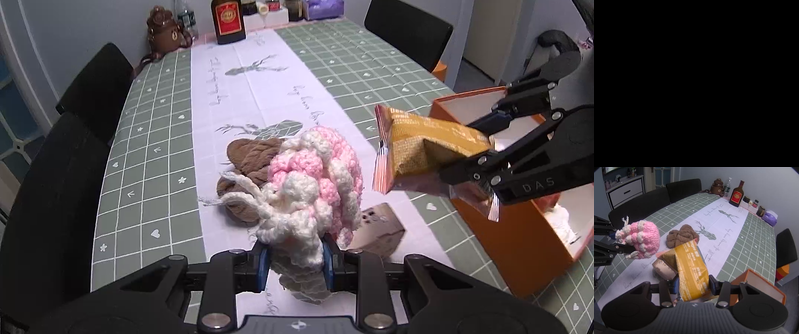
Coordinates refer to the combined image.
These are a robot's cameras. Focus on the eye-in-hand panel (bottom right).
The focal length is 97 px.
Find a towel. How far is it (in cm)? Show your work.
Pixel: (681, 237)
Edge pixels: (666, 238), (696, 232)
Size in the image = sqrt((696 - 666)^2 + (238 - 232)^2) = 31 px
Real size: about 12.1 cm
Distance from the camera = focal length * real size / size in the image = 97 * 12.1 / 31 = 37.9 cm
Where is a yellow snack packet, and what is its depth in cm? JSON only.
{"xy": [691, 269], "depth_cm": 12.9}
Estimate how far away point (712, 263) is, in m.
0.374
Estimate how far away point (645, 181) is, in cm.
125.3
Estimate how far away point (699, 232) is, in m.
0.464
